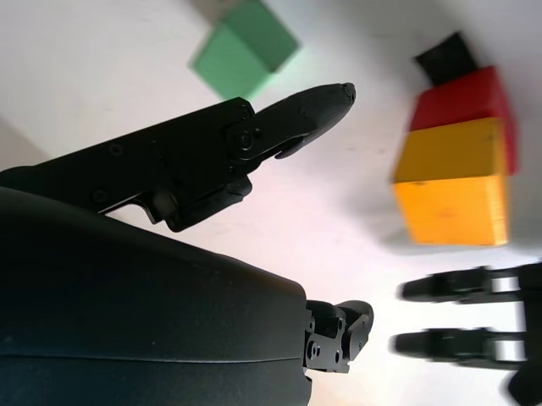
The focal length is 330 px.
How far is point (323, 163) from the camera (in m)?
0.319
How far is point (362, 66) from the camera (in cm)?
23.4
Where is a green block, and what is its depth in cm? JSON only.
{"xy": [247, 48], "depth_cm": 21.0}
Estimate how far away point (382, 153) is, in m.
0.281
